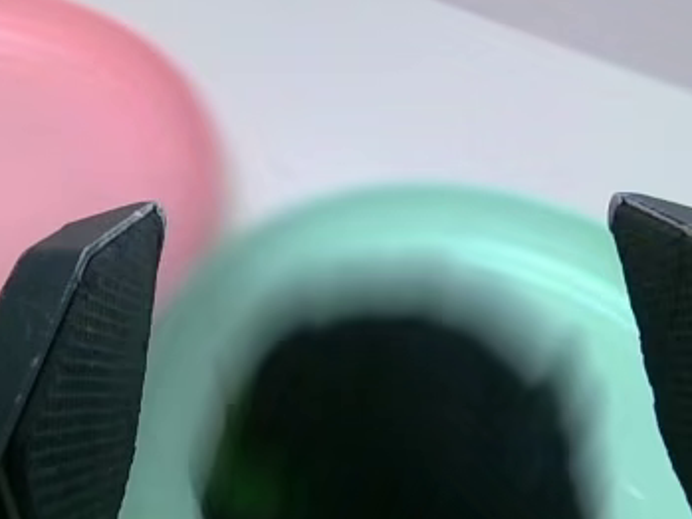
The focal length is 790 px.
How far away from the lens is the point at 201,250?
0.231 meters

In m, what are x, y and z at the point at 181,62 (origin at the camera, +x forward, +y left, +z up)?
(0.318, 0.069, 0.083)

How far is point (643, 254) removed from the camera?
0.317ft

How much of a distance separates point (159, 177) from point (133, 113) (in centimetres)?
3.3

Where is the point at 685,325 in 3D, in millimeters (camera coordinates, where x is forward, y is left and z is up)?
(87, -36, -7)

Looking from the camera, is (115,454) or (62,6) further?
(62,6)

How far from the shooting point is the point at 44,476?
0.213 feet

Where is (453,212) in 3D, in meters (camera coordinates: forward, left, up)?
(0.264, -0.036, 0.016)

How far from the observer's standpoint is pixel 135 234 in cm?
9.1

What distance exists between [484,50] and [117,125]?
0.197m

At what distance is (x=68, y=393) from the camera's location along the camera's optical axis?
6.9 centimetres

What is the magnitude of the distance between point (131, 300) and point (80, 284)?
1.5cm

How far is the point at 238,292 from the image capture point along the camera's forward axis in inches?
8.76

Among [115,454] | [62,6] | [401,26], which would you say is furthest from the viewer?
[401,26]

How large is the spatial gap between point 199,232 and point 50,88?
9.0 centimetres

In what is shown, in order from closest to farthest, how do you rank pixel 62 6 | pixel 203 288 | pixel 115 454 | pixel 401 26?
1. pixel 115 454
2. pixel 203 288
3. pixel 62 6
4. pixel 401 26

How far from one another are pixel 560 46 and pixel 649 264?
13.18 inches

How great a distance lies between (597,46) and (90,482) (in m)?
0.395

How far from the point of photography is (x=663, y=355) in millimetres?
93

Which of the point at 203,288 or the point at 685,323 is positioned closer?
the point at 685,323

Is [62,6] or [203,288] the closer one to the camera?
[203,288]

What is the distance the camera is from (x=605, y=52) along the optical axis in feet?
1.341

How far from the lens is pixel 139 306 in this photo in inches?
3.62
